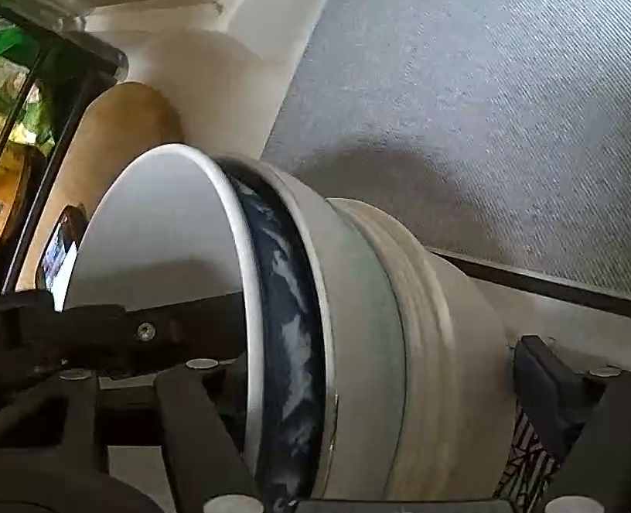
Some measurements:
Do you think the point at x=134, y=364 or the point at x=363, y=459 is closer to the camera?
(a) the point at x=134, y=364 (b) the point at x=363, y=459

b

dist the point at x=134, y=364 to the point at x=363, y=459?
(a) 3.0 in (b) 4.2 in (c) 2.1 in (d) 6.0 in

a

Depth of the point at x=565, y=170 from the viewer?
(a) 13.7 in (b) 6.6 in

b

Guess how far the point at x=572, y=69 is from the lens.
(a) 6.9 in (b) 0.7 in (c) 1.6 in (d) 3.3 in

a

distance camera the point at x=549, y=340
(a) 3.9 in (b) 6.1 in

b

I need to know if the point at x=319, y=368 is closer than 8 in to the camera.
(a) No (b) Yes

b

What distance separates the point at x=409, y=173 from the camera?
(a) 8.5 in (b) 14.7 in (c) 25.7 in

a

